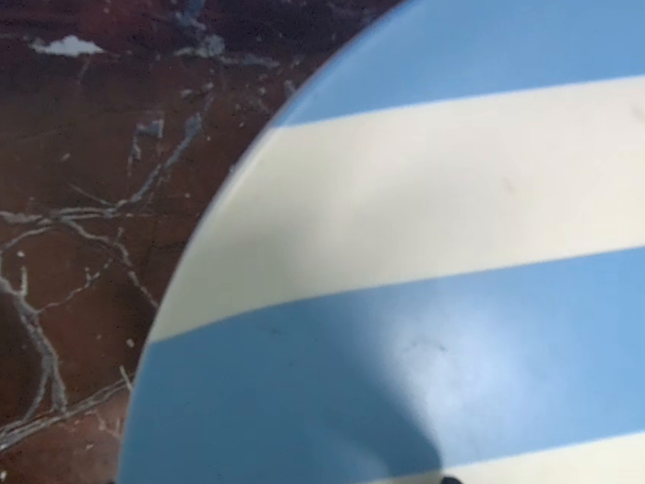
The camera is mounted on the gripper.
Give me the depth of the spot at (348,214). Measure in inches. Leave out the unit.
3.3

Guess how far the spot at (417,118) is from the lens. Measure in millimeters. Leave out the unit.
80

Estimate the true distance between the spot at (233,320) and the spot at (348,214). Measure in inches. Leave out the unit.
1.0

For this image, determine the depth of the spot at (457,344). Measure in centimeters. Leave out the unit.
9.2

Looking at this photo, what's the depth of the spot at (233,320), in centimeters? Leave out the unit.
8.3

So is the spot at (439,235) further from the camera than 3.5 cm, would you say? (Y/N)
Y

